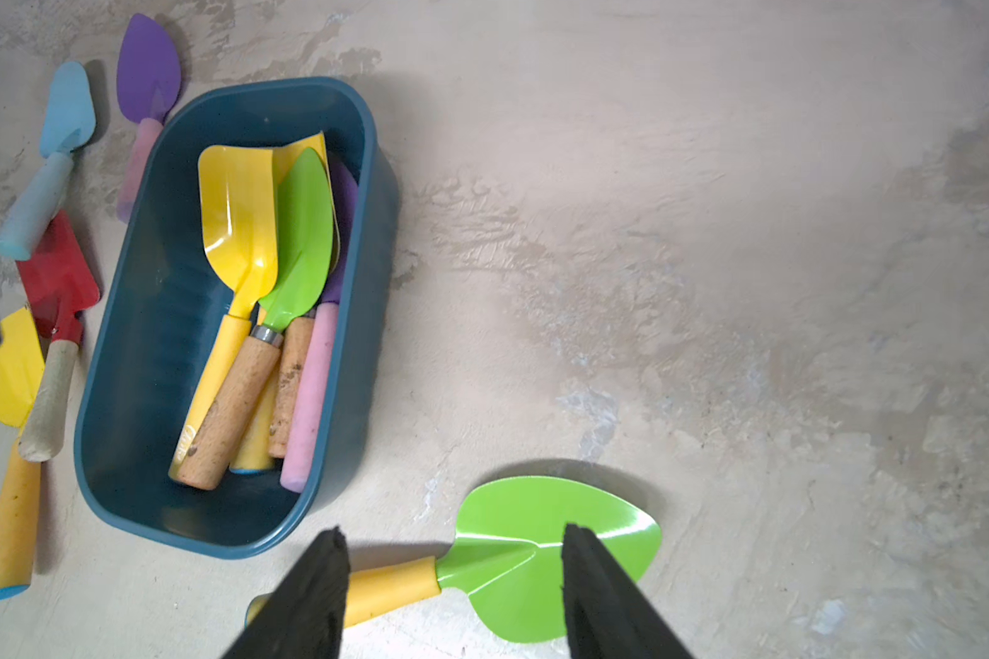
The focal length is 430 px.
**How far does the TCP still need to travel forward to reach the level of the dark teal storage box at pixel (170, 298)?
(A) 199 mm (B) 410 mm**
(A) 199 mm

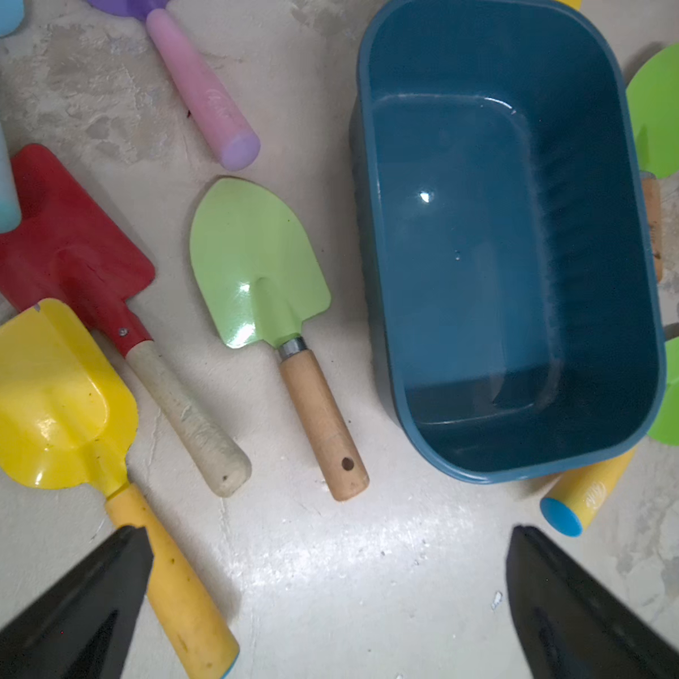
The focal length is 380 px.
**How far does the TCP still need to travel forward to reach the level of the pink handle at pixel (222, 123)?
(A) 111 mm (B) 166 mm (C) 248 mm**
(B) 166 mm

